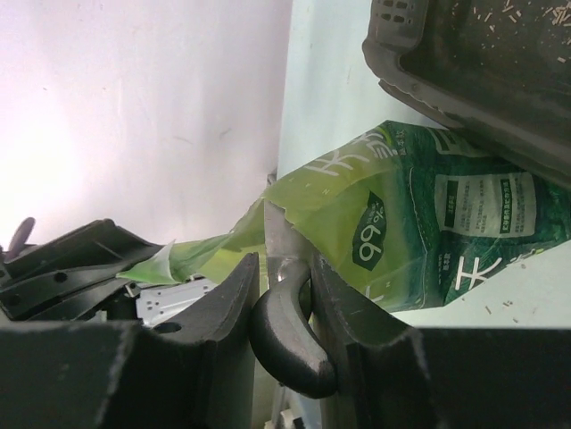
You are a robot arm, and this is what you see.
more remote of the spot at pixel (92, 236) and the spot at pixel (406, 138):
The spot at pixel (92, 236).
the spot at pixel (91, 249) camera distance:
286 millimeters.
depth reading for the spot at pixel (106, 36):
614 millimeters.
